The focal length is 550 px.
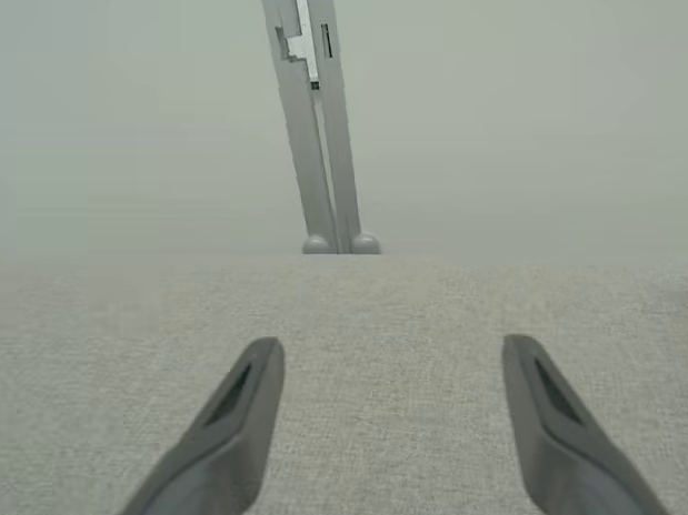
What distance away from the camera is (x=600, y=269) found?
364 mm

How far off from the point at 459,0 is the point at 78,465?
56.6 cm

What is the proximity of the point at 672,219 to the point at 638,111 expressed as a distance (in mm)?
144

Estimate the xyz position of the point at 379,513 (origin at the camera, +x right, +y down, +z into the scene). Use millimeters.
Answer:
(14, 103, 212)

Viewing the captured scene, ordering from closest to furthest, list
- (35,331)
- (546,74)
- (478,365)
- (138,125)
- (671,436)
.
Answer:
(671,436)
(478,365)
(35,331)
(546,74)
(138,125)

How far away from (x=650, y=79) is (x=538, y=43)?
12.7cm

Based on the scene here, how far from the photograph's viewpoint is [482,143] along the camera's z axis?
66.8cm

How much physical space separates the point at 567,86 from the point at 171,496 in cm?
64.7

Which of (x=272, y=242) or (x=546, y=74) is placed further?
(x=272, y=242)

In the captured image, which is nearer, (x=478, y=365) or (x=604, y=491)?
(x=604, y=491)

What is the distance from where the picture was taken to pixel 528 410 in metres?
0.087

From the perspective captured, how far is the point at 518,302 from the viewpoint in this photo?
336 mm

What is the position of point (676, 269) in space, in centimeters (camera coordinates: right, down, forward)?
(22.1, 0.8, 35.3)

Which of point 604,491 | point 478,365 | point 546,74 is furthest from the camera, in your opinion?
point 546,74

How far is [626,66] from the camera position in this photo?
591mm

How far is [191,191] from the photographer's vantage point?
0.799 meters

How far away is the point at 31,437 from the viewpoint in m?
0.278

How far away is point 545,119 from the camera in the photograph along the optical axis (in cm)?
63.8

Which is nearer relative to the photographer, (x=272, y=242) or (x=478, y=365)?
(x=478, y=365)

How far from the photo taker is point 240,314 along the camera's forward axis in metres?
0.360

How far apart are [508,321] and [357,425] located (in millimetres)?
119

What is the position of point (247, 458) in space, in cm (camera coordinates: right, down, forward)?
(-1.5, 3.1, 8.3)

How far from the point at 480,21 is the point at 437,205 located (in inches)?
8.67
